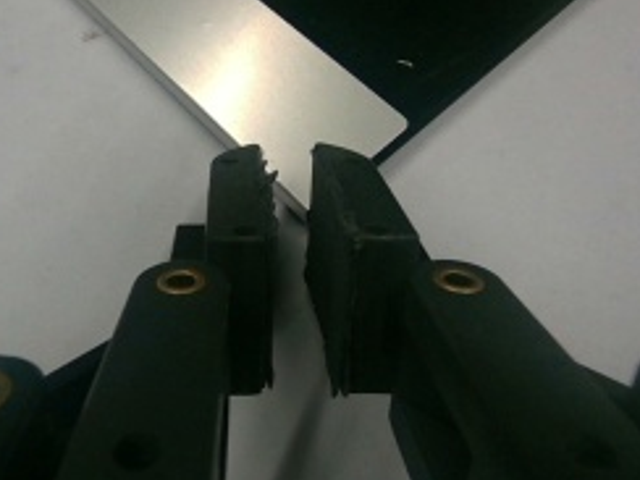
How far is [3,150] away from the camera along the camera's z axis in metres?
0.117

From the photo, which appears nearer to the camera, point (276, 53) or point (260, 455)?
point (260, 455)

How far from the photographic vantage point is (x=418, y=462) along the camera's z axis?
76 mm

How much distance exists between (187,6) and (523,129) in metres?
0.082

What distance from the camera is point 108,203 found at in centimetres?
11.4

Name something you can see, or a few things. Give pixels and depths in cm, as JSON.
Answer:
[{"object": "silver strip", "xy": [219, 38], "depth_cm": 13.0}]

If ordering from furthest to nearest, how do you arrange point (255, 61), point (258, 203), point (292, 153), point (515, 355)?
point (255, 61), point (292, 153), point (258, 203), point (515, 355)

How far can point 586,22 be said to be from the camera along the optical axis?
13.8 cm

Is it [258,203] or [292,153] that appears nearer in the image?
[258,203]

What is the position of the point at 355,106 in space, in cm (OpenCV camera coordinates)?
(0.7, -2.9, 12.5)

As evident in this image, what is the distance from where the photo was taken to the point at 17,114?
0.121 meters

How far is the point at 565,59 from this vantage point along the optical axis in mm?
134

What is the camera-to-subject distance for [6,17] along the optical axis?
0.133 meters

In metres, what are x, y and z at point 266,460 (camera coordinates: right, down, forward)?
(-0.009, 0.037, 0.096)

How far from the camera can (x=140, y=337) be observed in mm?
64

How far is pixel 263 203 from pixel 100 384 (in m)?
0.040

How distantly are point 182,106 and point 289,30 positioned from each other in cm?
3.1

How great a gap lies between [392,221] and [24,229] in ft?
0.250
